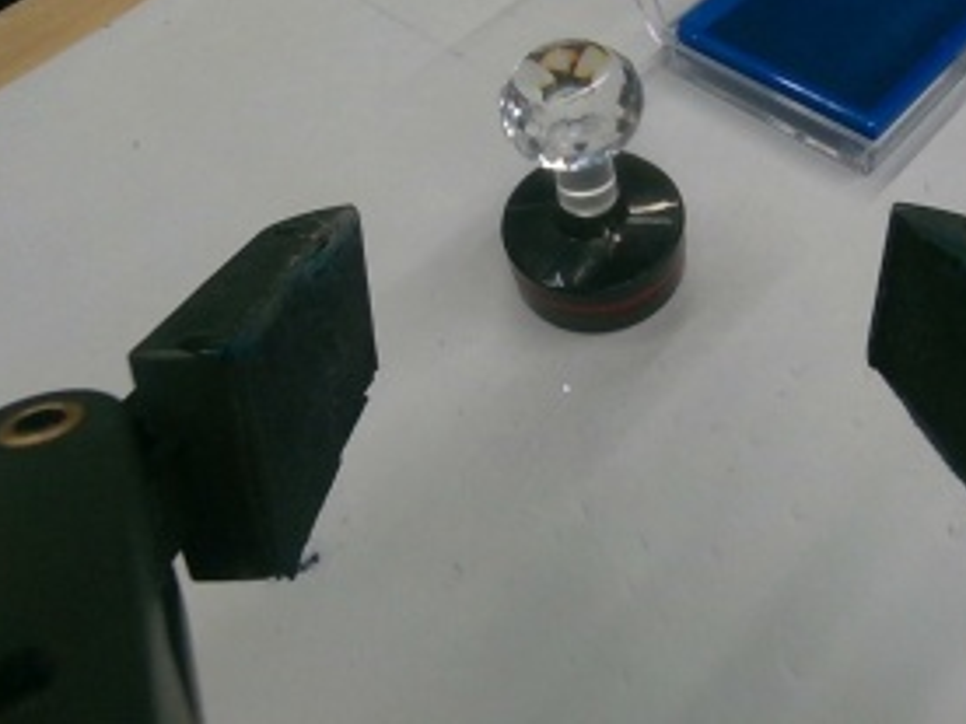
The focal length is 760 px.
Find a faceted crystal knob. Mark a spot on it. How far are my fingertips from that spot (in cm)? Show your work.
Where the fingertips would meet: pixel (619, 272), depth ≈ 10.8 cm
Faceted crystal knob: pixel (572, 92), depth ≈ 17.3 cm
Forward = object depth − fingertip depth = 17.3 − 10.8 = 6.5 cm
Right of the fingertips ≈ -0.8 cm
Down from the fingertips ≈ -4.4 cm
Distance = √(forward² + right² + down²) = √(6.5² + (-0.8)² + (-4.4)²) = 7.9 cm
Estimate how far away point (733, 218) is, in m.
0.239
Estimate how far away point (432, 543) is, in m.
0.195
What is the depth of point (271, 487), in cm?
7.7
